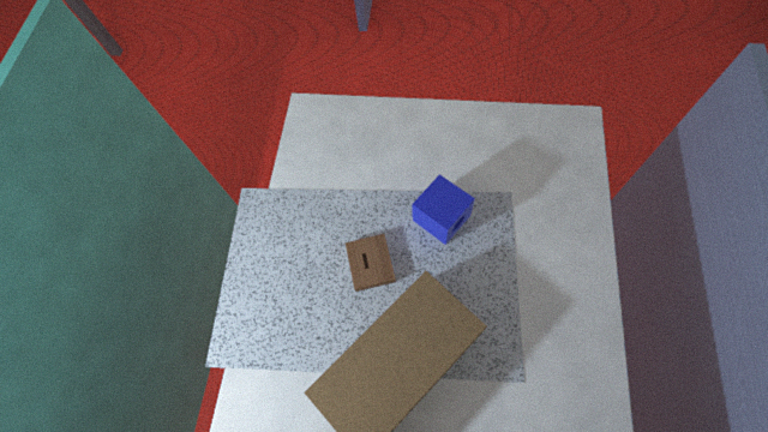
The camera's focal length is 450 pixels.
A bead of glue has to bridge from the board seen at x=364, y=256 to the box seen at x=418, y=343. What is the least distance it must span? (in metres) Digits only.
0.029
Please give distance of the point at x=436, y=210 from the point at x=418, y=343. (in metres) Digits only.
0.187
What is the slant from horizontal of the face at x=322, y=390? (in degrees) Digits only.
0
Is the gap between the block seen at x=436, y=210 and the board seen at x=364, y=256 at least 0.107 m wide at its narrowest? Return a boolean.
false
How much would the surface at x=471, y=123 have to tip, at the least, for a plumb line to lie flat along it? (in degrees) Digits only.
90
